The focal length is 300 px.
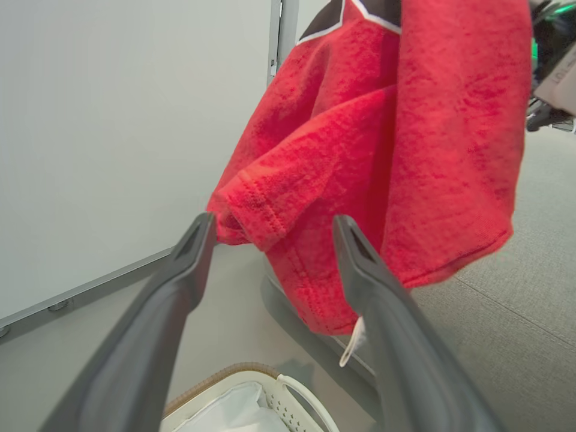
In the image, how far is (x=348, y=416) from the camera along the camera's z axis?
532 mm

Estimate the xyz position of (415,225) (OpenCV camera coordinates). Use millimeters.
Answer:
(53, 4, 124)

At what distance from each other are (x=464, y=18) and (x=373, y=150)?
6.5 centimetres

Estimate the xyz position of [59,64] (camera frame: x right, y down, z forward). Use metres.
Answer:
(-0.344, -0.229, 0.395)

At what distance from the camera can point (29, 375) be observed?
0.492m

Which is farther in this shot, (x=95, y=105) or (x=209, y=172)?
(x=209, y=172)

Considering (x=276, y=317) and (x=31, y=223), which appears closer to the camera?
(x=31, y=223)

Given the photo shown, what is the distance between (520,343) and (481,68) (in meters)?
0.345

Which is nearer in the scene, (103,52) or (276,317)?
(103,52)

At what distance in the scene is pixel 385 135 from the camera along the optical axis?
140mm

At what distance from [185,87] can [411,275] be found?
0.580 metres

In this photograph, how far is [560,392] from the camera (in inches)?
12.43

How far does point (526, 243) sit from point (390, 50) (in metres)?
0.398

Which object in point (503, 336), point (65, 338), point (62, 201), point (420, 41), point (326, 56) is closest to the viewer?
point (420, 41)

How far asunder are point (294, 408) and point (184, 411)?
0.500 feet

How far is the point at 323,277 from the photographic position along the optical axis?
0.165 metres

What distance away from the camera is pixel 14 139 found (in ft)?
1.297

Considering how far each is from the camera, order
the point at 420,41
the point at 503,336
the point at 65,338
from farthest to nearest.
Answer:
the point at 65,338, the point at 503,336, the point at 420,41

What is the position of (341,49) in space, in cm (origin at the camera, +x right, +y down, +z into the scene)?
(2.8, -8.5, 14.6)

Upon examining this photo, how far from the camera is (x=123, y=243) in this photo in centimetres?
61.8

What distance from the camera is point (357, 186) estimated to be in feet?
0.479

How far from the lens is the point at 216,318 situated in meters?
0.654

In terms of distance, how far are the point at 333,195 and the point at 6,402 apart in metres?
0.683
